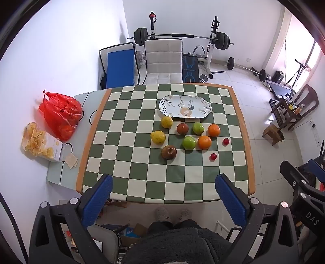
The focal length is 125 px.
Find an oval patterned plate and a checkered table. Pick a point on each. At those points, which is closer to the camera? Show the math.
Oval patterned plate: at (172, 101), depth ≈ 68.2 cm
Checkered table: at (121, 162), depth ≈ 54.5 cm
Compare the depths: 54.5 < 68.2
Closer: checkered table
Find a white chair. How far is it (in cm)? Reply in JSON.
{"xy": [163, 59], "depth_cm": 115.7}
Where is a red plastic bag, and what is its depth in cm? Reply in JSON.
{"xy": [59, 115], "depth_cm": 51.6}
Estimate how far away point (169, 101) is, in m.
0.68
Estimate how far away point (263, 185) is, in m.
1.07
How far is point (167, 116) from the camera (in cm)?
59.3
